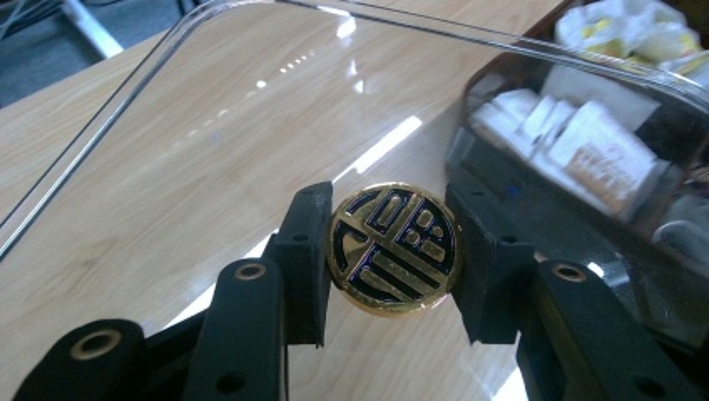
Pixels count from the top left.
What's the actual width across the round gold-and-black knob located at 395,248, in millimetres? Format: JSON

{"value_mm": 33}

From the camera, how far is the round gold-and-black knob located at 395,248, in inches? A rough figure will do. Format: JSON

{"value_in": 4}

